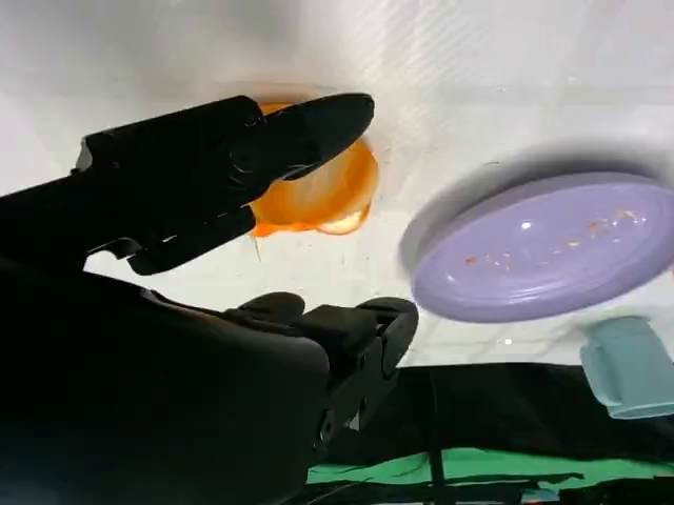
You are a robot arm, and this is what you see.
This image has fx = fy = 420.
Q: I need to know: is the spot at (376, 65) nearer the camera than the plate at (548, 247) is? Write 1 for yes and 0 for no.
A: 1
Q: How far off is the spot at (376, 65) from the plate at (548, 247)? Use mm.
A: 215
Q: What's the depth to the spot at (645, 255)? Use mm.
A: 317
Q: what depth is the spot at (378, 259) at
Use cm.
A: 33.2
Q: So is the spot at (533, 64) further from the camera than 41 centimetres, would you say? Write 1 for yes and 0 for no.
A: 0
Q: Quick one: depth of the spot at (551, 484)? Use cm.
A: 116.2
